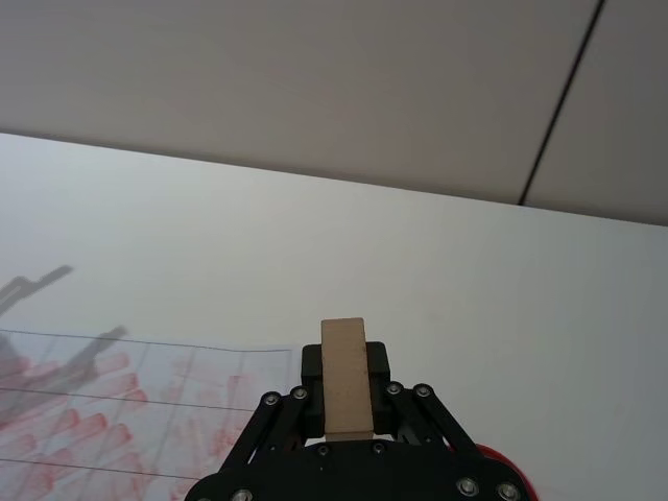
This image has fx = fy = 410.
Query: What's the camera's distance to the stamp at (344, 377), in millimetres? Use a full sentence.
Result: The distance between the lens and the stamp at (344, 377) is 154 millimetres.
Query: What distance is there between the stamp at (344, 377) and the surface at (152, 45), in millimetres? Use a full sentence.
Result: The distance of the stamp at (344, 377) from the surface at (152, 45) is about 327 millimetres.
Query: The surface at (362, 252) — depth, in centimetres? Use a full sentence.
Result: The depth of the surface at (362, 252) is 32.5 centimetres.
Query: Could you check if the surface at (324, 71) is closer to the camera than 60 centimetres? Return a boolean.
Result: true
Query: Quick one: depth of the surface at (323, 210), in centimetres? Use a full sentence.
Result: The surface at (323, 210) sits 35.5 centimetres from the camera.
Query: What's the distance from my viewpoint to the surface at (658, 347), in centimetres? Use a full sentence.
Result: The distance between the lens and the surface at (658, 347) is 27.0 centimetres.
